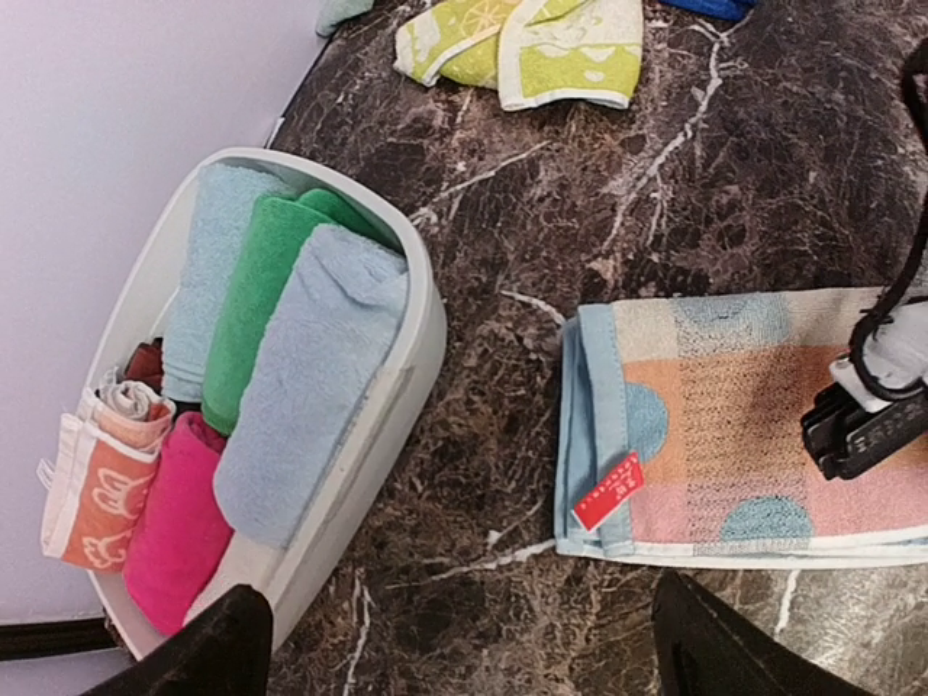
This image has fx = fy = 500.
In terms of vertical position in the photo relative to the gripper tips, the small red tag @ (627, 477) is further up.
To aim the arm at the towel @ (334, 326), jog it 59 mm left and 2 mm up.
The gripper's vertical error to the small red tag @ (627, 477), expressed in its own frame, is 55 mm down.
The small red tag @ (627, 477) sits 147 mm from the gripper's fingertips.
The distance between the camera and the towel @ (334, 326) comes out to 233 mm.
